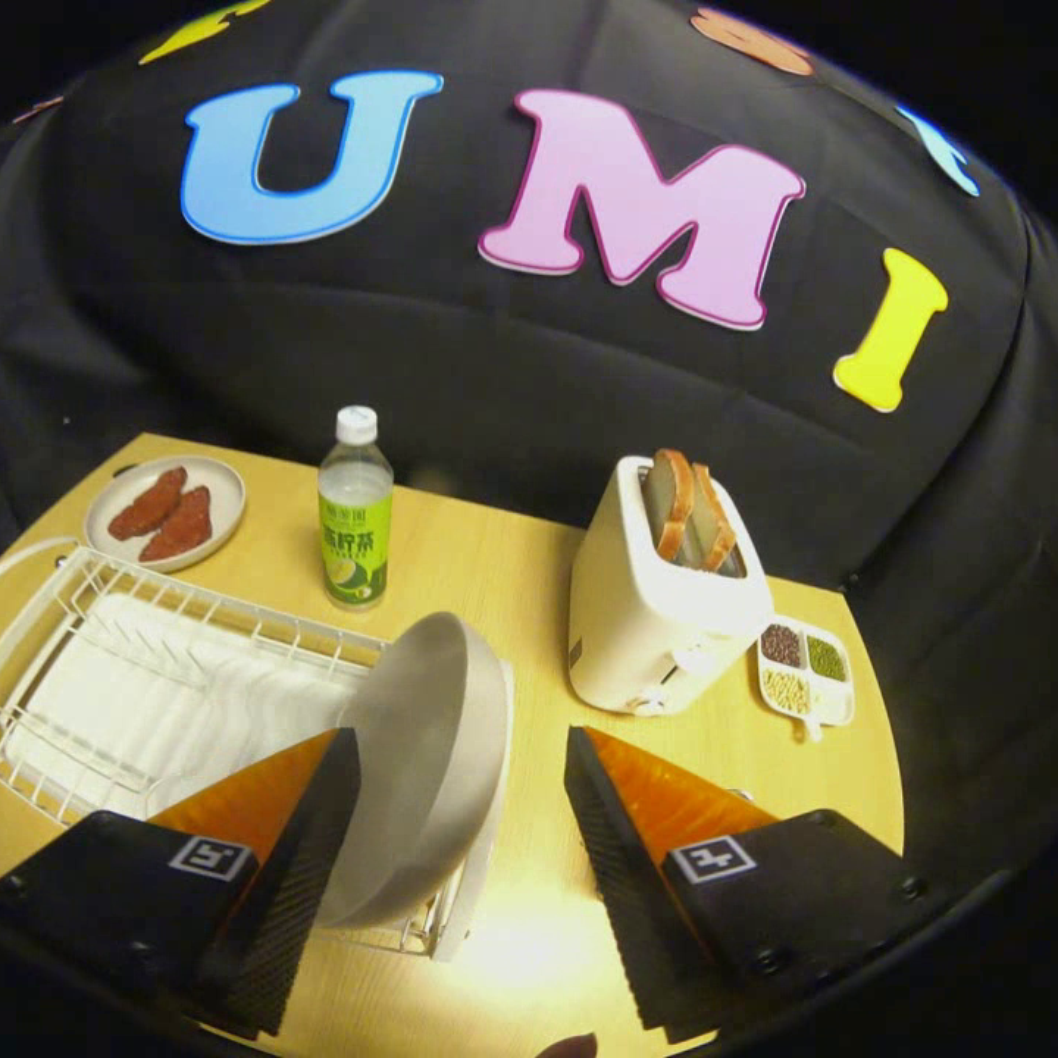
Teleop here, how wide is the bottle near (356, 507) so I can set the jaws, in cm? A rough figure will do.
6 centimeters

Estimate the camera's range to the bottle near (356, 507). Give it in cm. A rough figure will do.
35 centimeters

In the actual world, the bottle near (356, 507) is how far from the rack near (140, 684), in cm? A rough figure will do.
26 centimeters

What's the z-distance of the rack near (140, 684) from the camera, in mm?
324 millimeters

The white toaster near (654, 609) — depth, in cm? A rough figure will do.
31 centimeters

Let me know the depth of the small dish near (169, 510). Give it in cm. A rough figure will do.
46 centimeters

